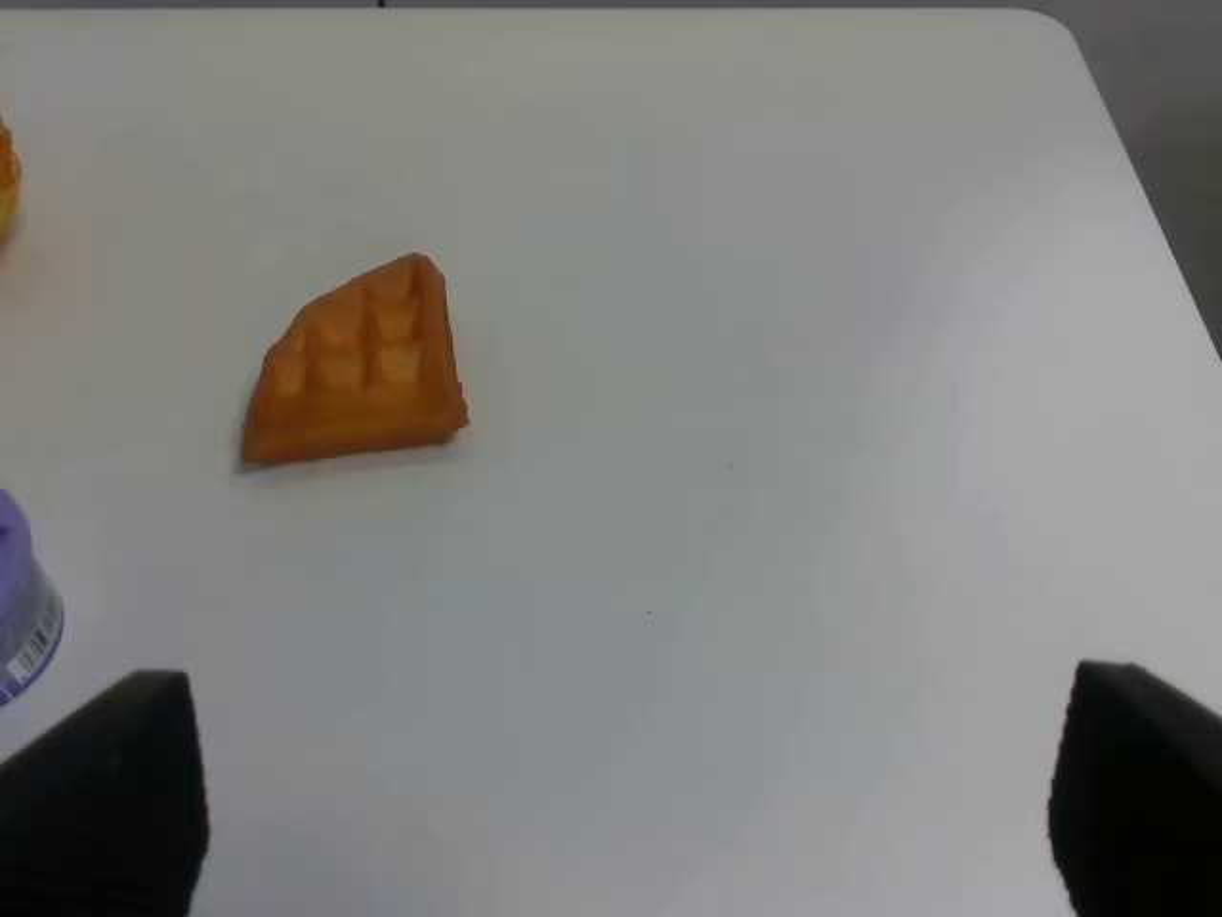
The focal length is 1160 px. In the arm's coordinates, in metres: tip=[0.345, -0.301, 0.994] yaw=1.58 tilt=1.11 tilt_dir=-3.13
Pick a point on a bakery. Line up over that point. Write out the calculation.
Bakery: at (359, 365)
Going straight down, the gripper lands: below the image
Gap right in the image ≈ -0.092 m
Gap up in the image ≈ 0.272 m
Image right, in the arm's axes = (cos(yaw), sin(yaw)) = (cos(1.58), sin(1.58)) = (-0.009, 1.000)
Image up, in the arm's axes = (-sin(yaw), cos(yaw)) = (-1.000, -0.009)
Move = gap right × image right + gap up × image up = -0.092 × (-0.009, 1.000) + 0.272 × (-1.000, -0.009) = (-0.271, -0.094) m
Goal = tip + move = (0.345, -0.301) + (-0.271, -0.094) = (0.074, -0.395) m
Distance to move = √((-0.271)² + (-0.094)²) = 0.287 m
Lined up already (within 0.02 m)? 0.287 ≥ 0.02, so no
